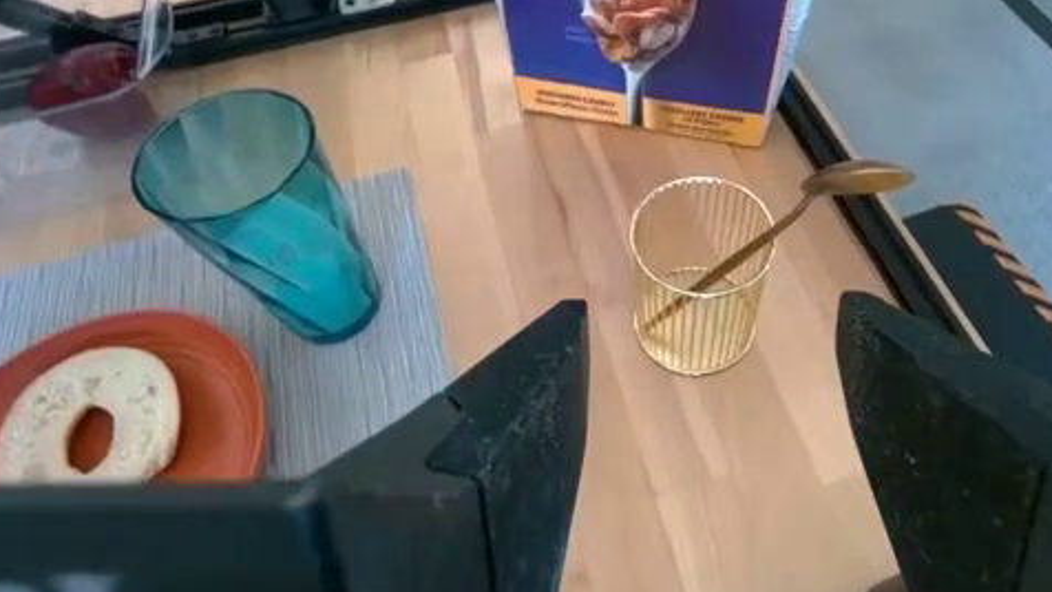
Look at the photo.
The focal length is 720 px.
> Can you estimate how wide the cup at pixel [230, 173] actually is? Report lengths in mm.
82
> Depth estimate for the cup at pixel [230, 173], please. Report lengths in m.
0.377
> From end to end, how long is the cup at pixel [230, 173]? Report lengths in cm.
15.0
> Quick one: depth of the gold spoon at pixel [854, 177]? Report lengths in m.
0.338
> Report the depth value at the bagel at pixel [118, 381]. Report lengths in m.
0.421
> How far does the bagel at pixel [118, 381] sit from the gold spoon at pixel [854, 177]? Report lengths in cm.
43.4
